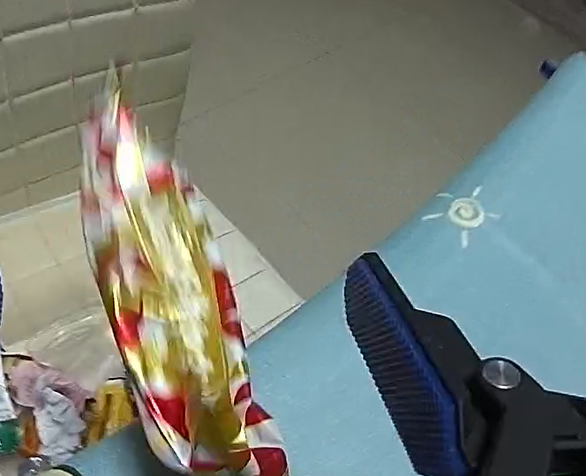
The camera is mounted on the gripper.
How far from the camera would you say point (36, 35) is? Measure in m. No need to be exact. approximately 0.40 metres
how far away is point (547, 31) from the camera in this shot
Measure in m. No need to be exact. approximately 2.17 metres
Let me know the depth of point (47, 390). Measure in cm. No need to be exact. approximately 41 centimetres
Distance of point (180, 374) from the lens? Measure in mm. approximately 139 millimetres
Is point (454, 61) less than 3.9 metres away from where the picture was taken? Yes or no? yes
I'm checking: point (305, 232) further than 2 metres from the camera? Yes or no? no
